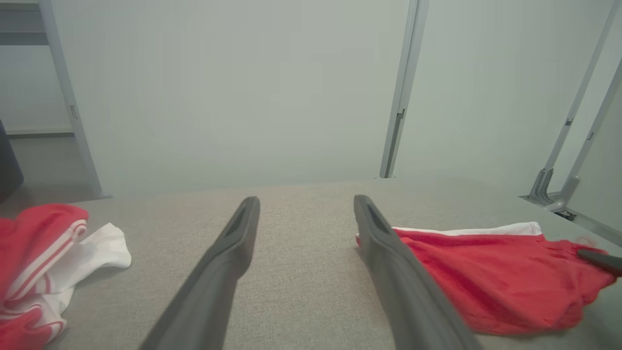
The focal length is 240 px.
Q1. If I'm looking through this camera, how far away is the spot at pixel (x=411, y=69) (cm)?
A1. 79.3 cm

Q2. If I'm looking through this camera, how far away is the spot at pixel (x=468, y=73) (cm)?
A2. 84.9 cm

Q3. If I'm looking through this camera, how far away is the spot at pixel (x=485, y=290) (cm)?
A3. 24.9 cm

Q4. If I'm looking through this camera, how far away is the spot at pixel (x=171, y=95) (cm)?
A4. 64.7 cm

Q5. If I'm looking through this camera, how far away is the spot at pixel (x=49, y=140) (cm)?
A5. 200.3 cm

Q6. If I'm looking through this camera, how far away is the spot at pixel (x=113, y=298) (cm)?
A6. 23.3 cm

